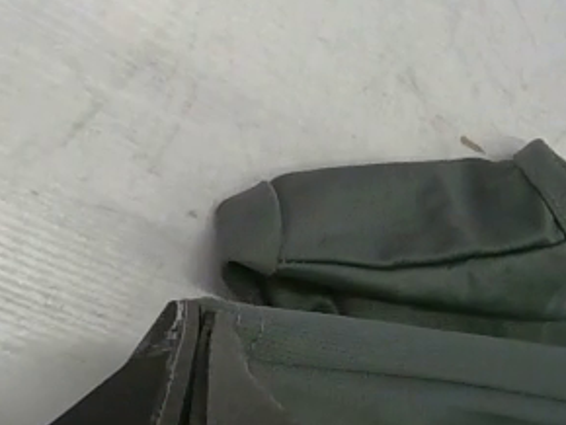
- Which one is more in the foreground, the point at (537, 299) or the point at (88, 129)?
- the point at (88, 129)
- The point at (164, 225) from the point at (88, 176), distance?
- 3 centimetres
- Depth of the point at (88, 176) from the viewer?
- 24 centimetres
